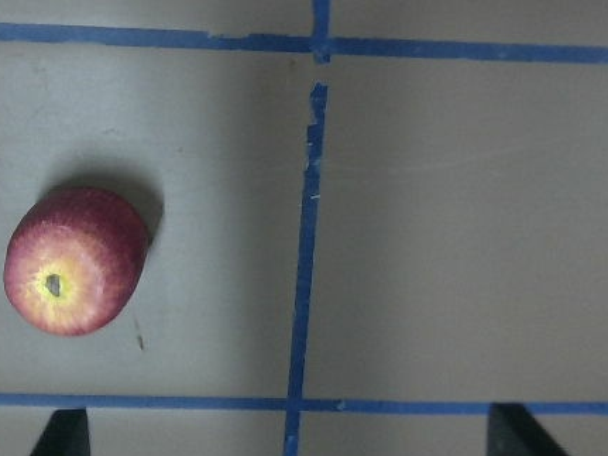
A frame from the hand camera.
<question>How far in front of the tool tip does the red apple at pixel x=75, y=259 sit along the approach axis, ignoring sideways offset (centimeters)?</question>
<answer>17.5 centimetres</answer>
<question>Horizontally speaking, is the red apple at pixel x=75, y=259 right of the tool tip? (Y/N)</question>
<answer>N</answer>
